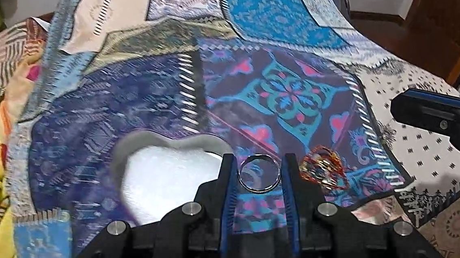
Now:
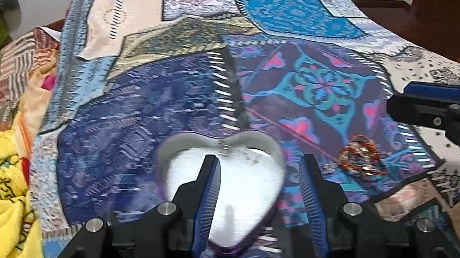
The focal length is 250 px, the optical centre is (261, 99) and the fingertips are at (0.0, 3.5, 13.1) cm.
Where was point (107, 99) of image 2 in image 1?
[80, 93]
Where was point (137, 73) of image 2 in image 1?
[110, 70]
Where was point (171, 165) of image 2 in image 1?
[130, 161]
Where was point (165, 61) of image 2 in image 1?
[137, 60]
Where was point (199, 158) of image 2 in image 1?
[157, 157]
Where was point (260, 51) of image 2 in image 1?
[229, 56]
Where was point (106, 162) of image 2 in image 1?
[71, 154]
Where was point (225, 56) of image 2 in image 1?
[195, 58]
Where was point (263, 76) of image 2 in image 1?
[228, 81]
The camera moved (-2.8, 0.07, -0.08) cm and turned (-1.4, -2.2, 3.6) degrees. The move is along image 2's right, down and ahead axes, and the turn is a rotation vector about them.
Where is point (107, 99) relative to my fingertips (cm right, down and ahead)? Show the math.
Match in image 1: (80, 93)
Lens distortion: too large to triangulate
Depth by eye ≈ 23.6 cm
Right of the camera ≈ -16.7 cm
Down from the camera ≈ -0.1 cm
Offset = (right, down, depth) - fingertips = (-16.7, -0.1, 23.6) - (0.0, 3.5, 13.1) = (-16.7, -3.6, 10.5) cm
Between the fingers? no
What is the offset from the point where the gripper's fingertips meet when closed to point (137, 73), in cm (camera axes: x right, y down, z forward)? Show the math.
Match in image 1: (110, 70)
Lens distortion: too large to triangulate
Depth by eye ≈ 26.0 cm
Right of the camera ≈ -14.1 cm
Down from the camera ≈ -3.0 cm
Offset = (right, down, depth) - fingertips = (-14.1, -3.0, 26.0) - (0.0, 3.5, 13.1) = (-14.1, -6.5, 12.9) cm
Between the fingers? no
